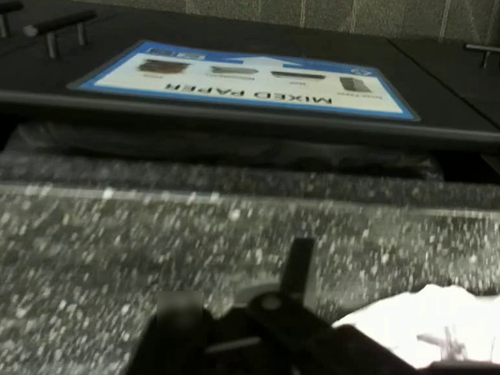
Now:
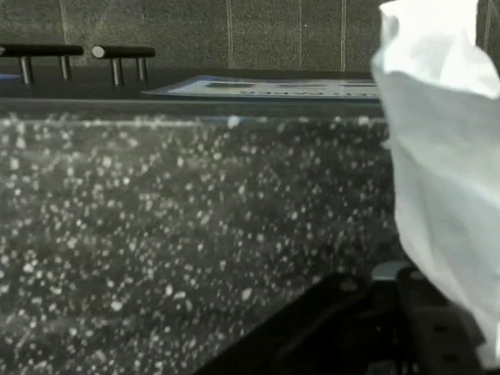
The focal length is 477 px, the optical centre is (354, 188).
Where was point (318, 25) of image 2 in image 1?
out of view
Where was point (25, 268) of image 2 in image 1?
out of view
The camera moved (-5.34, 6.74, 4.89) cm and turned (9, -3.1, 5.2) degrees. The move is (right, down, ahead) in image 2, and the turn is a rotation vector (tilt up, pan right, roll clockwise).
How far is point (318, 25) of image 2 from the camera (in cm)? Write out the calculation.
In image 1: out of view, so can't triangulate
Depth ≈ 95.9 cm
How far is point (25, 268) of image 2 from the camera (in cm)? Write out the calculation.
In image 1: out of view, so can't triangulate
Depth ≈ 17.0 cm
